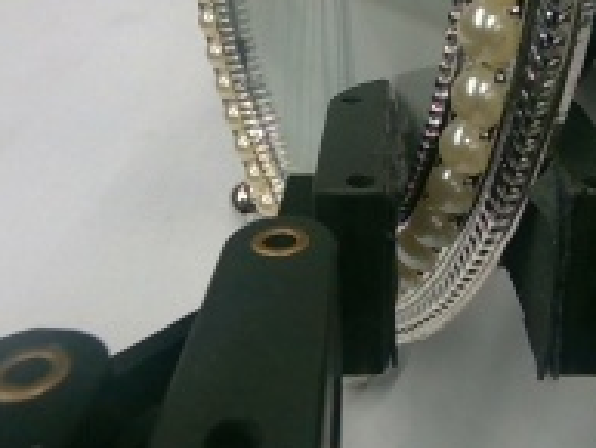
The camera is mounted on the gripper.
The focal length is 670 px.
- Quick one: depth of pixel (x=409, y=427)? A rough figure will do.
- 15 cm
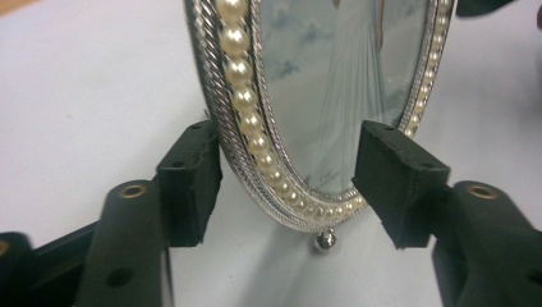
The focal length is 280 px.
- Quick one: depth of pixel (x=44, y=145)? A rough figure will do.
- 17 cm
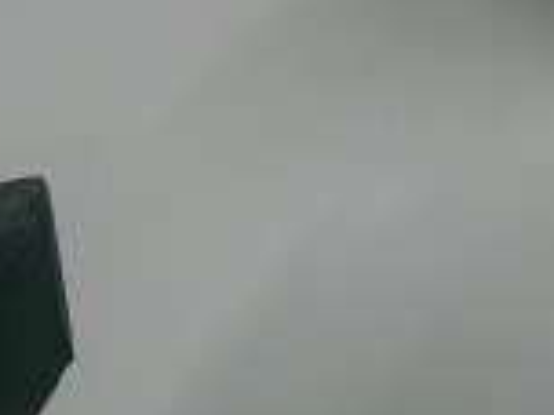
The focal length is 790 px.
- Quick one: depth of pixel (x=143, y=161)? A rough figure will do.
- 24 cm
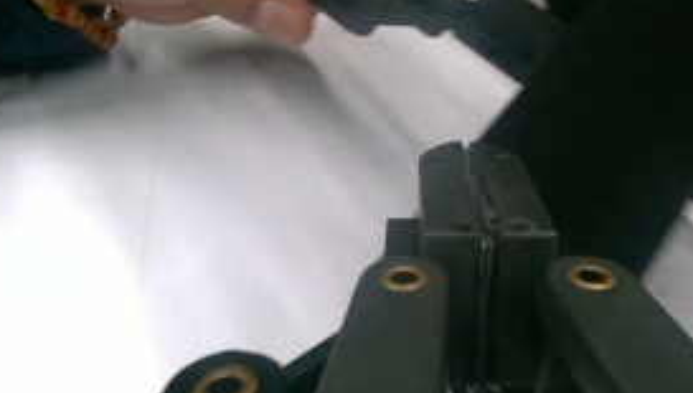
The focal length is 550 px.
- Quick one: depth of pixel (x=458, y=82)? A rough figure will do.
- 24 cm
